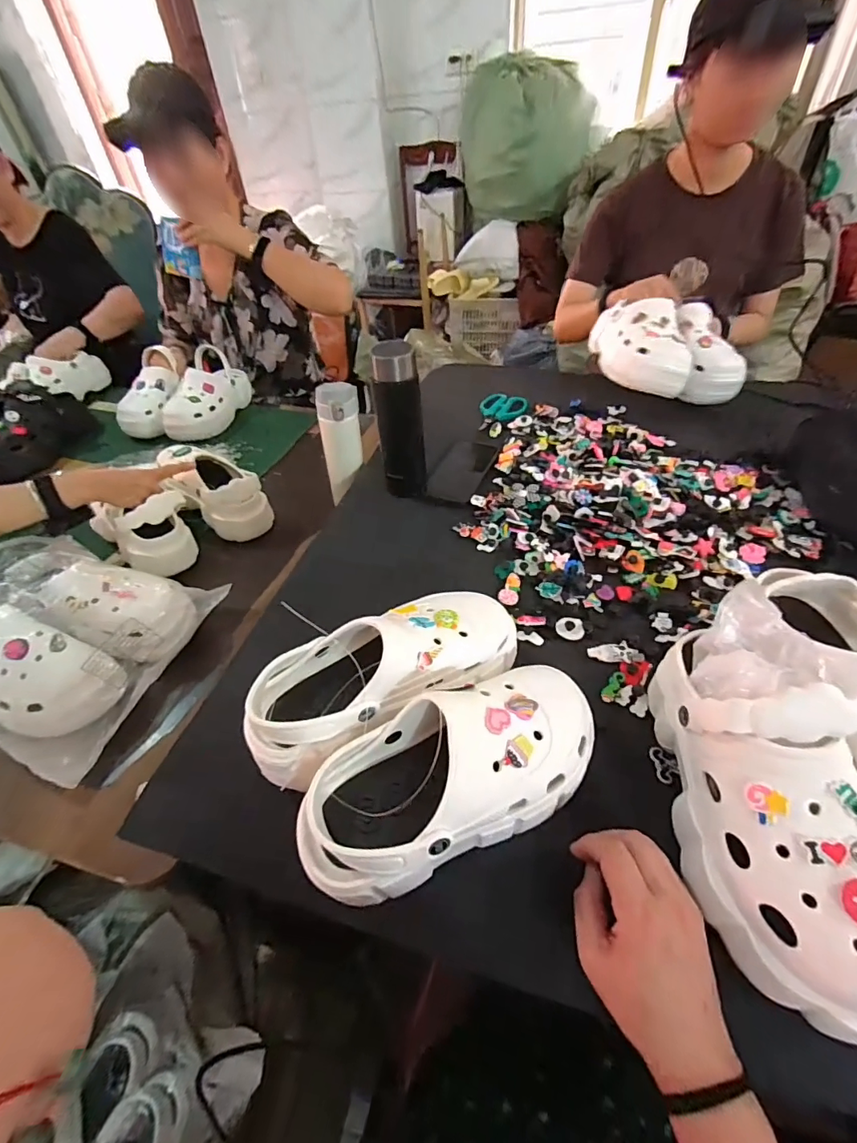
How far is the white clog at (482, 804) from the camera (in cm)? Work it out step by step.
Opposite edges: (297, 853), (588, 704)
Physical span ≈ 25.8 cm
Span in pixels = √((588 − 297)² + (853 − 704)²) = 327 px
Focal length ≈ 480 px
Distance = focal length × physical span / span in pixels = 480 × 25.8 / 327 = 37.9 cm
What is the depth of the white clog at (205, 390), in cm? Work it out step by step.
Opposite edges: (237, 368), (172, 440)
Physical span ≈ 22.7 cm
Span in pixels = √((237 − 172)² + (440 − 368)²) = 97 px
Distance = focal length × physical span / span in pixels = 480 × 22.7 / 97 = 112.3 cm
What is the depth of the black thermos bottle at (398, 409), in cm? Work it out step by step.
Opposite edges: (392, 340), (404, 498)
Physical span ≈ 21.8 cm
Span in pixels = √((404 − 392)² + (498 − 340)²) = 158 px
Distance = focal length × physical span / span in pixels = 480 × 21.8 / 158 = 66.2 cm
